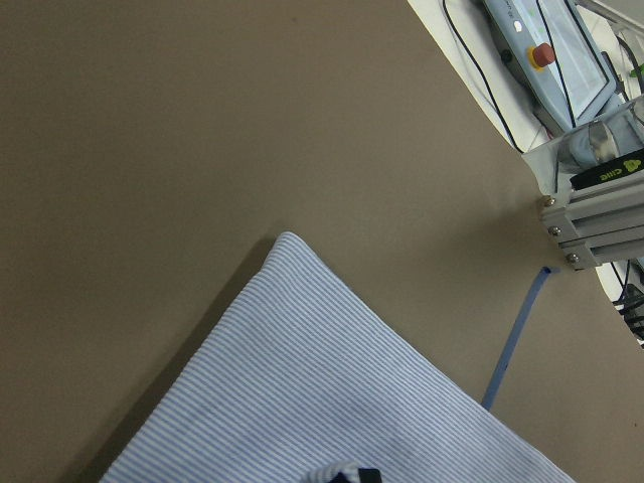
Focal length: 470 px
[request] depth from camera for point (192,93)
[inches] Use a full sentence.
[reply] From the viewpoint of this photo, point (192,93) is 9.9 inches away.
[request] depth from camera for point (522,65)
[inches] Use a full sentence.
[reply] From the viewpoint of this photo, point (522,65) is 24.4 inches away.
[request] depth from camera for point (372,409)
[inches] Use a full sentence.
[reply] From the viewpoint of this photo, point (372,409) is 10.6 inches away.
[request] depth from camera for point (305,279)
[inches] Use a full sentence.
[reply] From the viewpoint of this photo, point (305,279) is 10.3 inches away.
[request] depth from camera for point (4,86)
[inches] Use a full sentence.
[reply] From the viewpoint of this photo, point (4,86) is 7.9 inches away.
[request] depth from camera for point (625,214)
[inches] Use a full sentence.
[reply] From the viewpoint of this photo, point (625,214) is 14.2 inches away.
